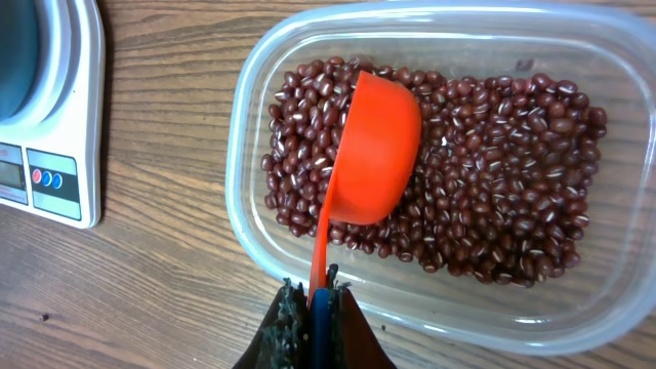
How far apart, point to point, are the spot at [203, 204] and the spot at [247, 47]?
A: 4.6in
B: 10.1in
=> A
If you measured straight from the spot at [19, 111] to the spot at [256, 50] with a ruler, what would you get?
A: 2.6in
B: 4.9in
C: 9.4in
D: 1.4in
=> C
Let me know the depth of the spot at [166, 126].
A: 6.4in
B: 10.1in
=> B
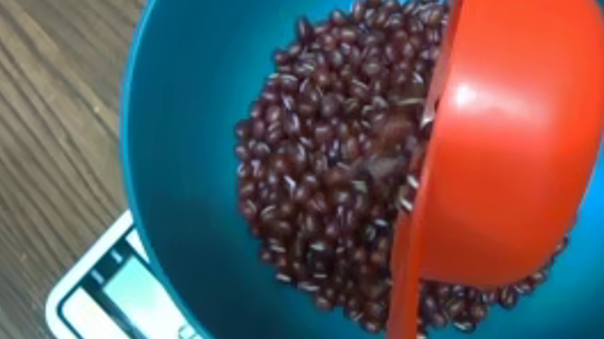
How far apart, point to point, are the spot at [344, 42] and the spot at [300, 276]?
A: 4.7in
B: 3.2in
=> B
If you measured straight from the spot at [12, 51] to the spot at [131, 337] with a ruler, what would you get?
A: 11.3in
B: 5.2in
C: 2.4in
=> B
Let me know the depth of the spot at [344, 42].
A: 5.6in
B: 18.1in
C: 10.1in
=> C
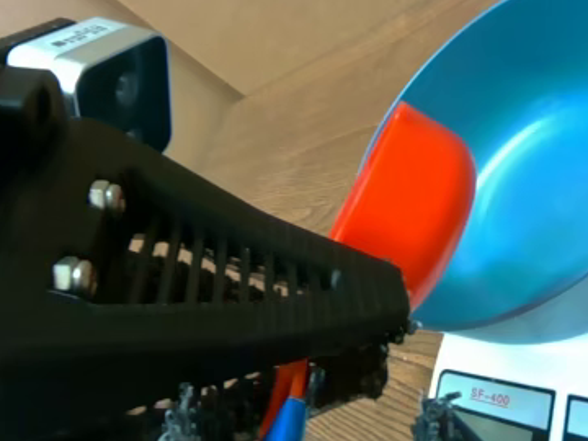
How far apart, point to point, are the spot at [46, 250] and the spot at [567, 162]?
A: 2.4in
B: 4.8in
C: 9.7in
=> C
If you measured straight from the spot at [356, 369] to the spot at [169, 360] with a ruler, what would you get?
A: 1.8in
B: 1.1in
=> A
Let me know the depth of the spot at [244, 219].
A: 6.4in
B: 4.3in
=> B
